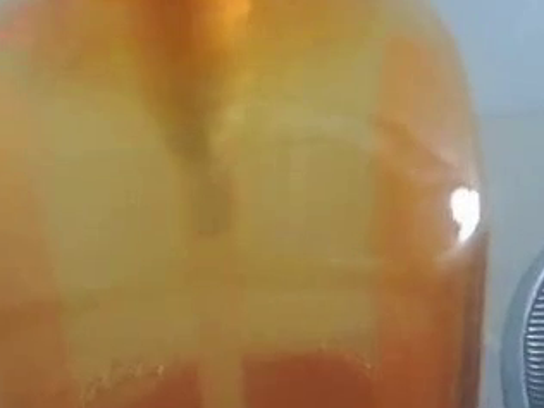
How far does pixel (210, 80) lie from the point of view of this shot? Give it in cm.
45.9 centimeters.

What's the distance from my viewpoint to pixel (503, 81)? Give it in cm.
49.1 centimeters.

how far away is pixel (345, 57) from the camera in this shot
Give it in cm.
46.6 centimeters.

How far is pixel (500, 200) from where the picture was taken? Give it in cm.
43.4 centimeters.

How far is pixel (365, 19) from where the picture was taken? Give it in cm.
46.6 centimeters.

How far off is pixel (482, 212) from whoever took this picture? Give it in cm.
42.5 centimeters.

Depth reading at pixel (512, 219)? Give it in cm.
42.0 centimeters.

